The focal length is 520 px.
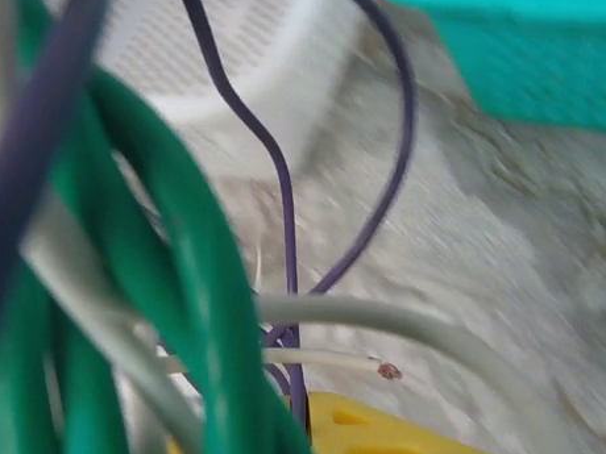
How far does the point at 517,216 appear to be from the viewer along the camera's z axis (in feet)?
0.776

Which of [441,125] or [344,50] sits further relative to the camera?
[344,50]

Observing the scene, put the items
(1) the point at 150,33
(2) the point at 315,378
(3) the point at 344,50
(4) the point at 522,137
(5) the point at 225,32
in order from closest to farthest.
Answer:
(2) the point at 315,378 < (4) the point at 522,137 < (3) the point at 344,50 < (5) the point at 225,32 < (1) the point at 150,33

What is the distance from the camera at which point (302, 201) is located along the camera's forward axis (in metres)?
0.277

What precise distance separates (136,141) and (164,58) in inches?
13.45

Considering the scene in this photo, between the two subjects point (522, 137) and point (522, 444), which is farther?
point (522, 137)

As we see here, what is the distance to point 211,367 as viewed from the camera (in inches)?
2.01

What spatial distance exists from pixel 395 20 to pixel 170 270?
1.020 feet

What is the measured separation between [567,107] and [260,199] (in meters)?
0.157

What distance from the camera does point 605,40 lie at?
0.174m

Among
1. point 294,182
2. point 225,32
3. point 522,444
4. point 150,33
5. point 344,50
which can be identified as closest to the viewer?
point 522,444

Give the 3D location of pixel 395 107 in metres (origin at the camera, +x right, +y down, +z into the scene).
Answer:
(0.052, -0.067, 0.290)

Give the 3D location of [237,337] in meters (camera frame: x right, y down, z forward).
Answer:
(-0.007, 0.011, 0.052)

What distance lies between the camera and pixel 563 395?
19.6 cm

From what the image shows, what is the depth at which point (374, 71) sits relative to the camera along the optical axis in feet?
1.013

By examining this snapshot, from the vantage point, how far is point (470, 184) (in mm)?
252

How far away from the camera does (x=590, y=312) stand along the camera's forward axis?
0.679ft

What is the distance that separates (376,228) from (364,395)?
7.9 centimetres

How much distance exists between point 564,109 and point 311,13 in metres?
0.124

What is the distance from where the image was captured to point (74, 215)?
54 mm

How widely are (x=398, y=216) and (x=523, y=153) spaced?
0.223 ft

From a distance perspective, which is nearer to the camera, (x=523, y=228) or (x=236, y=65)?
(x=523, y=228)

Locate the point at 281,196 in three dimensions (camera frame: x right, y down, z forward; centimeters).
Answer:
(-1.2, -1.7, 28.3)
